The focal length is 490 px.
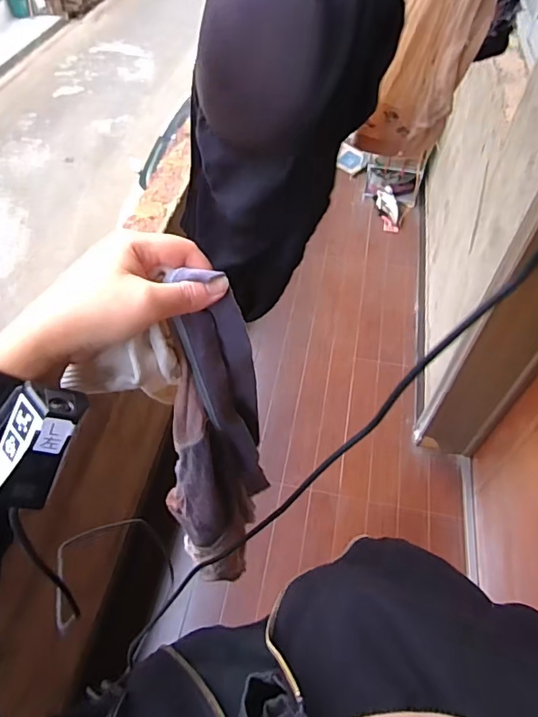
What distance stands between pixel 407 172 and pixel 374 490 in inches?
66.52

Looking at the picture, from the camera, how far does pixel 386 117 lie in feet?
1.37

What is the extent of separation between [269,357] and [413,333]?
2.062ft

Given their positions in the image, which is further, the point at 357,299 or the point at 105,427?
the point at 357,299

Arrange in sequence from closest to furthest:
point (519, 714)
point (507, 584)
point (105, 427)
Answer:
1. point (519, 714)
2. point (105, 427)
3. point (507, 584)

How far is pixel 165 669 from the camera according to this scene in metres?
0.29

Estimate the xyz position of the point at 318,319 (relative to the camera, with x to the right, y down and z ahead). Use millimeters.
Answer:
(218, -172, 2131)

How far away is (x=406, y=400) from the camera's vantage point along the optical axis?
185.1 cm

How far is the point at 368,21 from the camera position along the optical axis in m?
0.25

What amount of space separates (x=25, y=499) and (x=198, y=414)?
5.44 inches

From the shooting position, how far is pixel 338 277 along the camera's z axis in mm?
2292

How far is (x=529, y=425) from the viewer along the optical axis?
131.2 cm

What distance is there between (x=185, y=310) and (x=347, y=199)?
243.7 centimetres

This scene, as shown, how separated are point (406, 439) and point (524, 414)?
1.635 ft

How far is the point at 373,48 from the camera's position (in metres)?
0.27

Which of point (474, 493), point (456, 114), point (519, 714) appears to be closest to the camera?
point (519, 714)

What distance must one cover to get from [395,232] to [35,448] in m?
2.43

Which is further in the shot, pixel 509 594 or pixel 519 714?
pixel 509 594

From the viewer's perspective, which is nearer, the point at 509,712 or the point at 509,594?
the point at 509,712

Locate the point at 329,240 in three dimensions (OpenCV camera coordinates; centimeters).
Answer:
(29.6, -57.8, 238.9)

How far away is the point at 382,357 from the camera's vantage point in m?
2.00

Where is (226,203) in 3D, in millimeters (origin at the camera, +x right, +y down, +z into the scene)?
(-33, -120, 376)

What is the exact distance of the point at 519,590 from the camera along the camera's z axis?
4.143ft
